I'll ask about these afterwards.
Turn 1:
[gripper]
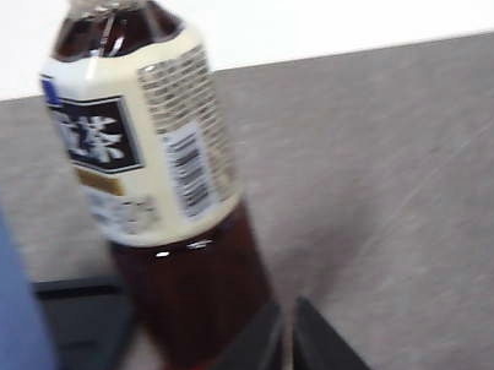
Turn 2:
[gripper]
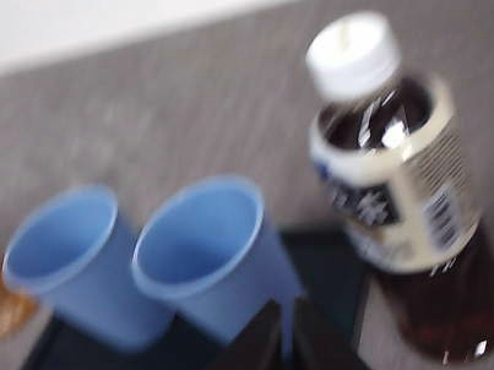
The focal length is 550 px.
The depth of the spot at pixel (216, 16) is 78.0 cm.
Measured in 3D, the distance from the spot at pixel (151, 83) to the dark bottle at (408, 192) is 56.4 cm.
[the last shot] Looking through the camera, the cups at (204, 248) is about 36.2 cm away.
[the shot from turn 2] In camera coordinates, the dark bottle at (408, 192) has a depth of 19.4 cm.
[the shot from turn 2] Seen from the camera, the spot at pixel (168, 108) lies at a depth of 65.0 cm.
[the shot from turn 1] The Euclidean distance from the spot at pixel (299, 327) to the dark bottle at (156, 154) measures 9.9 cm.
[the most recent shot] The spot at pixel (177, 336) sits 40.4 cm from the camera.
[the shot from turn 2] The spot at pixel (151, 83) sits 71.3 cm from the camera.
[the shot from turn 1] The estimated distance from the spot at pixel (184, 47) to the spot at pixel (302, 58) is 52.9 cm.
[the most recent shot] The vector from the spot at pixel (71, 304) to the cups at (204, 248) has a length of 9.2 cm.
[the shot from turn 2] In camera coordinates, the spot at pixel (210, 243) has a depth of 36.3 cm.
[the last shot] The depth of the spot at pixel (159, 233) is 34.0 cm.
